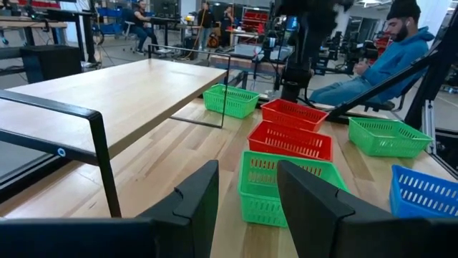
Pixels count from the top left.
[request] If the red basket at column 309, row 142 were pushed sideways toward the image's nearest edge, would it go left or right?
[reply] right
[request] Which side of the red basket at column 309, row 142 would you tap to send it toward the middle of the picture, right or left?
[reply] right
